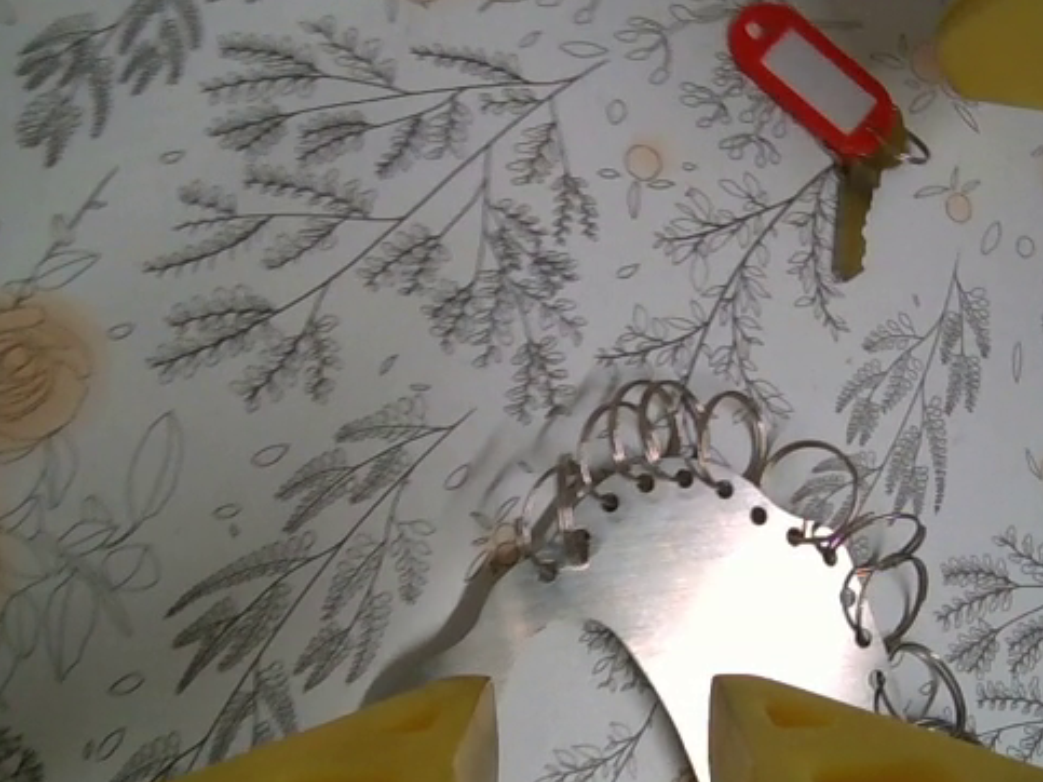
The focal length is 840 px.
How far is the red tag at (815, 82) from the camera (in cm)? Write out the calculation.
True size: about 5.0 cm
Opposite edges: (738, 14), (884, 142)
Apparent size = sqrt((884 - 738)^2 + (142 - 14)^2) = 194 px
Distance from the camera = focal length * true size / apparent size = 840 * 5.0 / 194 = 21.6 cm
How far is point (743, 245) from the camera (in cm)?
20.4
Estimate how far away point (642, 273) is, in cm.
19.5
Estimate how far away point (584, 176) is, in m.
0.195
